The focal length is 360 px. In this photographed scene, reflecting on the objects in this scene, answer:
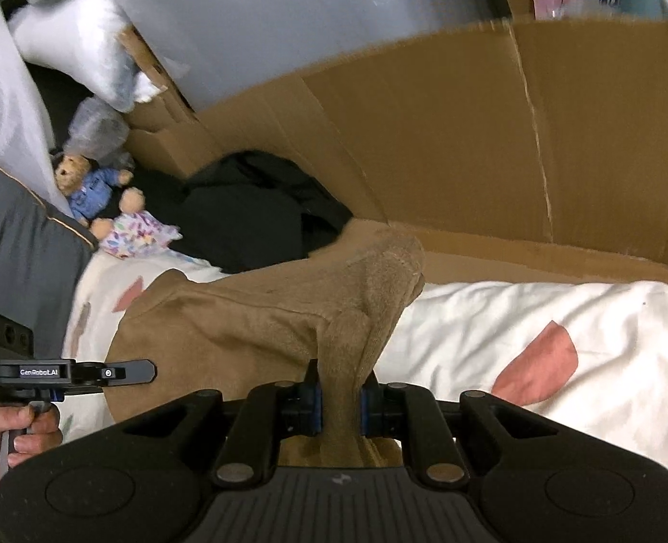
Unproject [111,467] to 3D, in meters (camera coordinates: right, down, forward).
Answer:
(-0.041, 0.035, 0.048)

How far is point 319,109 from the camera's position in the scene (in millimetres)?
366

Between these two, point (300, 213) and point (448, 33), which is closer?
point (448, 33)

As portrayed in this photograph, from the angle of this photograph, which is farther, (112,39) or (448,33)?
(112,39)

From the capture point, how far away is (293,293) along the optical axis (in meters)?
0.163

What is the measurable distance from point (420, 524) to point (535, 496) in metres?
0.020

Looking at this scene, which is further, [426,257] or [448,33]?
[426,257]

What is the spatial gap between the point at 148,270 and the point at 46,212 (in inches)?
13.25

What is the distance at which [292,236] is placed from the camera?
1.497ft

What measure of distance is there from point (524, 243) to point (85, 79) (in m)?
0.752

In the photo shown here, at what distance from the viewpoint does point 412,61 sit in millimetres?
244

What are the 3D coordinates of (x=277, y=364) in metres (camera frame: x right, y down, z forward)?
(-0.027, 0.043, 0.162)

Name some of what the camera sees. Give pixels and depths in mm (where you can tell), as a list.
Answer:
- tan garment (260,324)
- white sheet (563,324): 223 mm
- black garment (250,209): 466 mm
- teddy bear (90,182): 677 mm

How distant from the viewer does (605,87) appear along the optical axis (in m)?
0.162

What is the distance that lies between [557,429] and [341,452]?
0.228ft

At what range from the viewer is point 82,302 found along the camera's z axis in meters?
0.583

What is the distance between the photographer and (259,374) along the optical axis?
167 millimetres

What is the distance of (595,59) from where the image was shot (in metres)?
0.152
